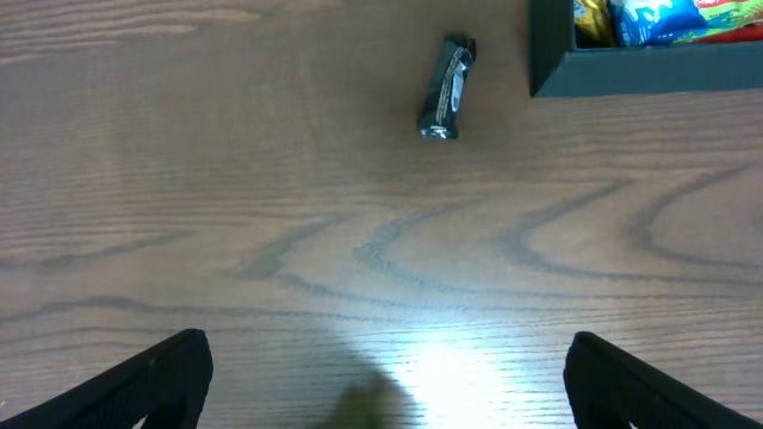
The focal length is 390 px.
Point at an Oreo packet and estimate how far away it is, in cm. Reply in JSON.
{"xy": [457, 58], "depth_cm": 29.1}
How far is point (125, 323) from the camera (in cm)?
33.5
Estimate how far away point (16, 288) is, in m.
0.35
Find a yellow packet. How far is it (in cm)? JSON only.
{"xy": [594, 23], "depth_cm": 26.7}
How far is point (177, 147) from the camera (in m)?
0.34
